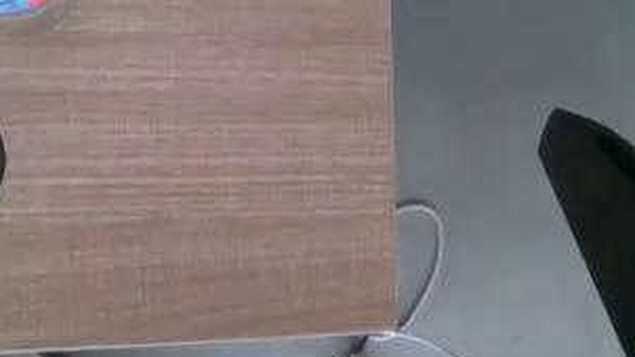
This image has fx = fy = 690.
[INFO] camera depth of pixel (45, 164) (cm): 30.1
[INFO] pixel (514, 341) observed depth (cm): 123.8
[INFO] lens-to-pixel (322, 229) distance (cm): 34.2
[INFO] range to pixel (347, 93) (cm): 34.6
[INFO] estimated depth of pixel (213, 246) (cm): 32.5
